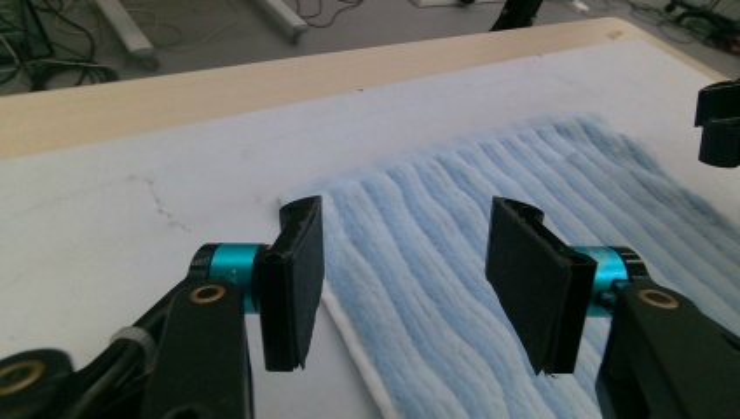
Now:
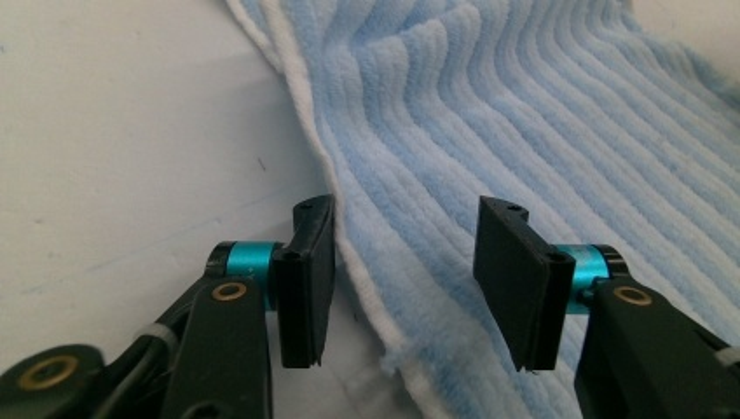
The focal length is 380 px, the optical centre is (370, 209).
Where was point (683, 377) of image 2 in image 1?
on the gripper
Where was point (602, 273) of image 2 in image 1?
on the gripper
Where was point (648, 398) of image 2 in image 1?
on the gripper
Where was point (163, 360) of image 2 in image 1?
on the gripper
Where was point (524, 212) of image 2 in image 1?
on the gripper
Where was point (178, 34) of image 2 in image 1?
hidden
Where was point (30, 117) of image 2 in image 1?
out of view
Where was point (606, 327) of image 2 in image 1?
on the gripper
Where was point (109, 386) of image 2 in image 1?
on the gripper
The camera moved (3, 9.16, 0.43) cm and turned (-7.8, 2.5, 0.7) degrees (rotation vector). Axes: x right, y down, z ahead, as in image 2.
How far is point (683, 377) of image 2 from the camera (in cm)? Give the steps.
Match in image 1: it moves with the camera, so can't triangulate
Estimated depth ~ 5.2 cm
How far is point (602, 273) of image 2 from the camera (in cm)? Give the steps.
Match in image 1: it moves with the camera, so can't triangulate
Estimated depth ~ 7.6 cm
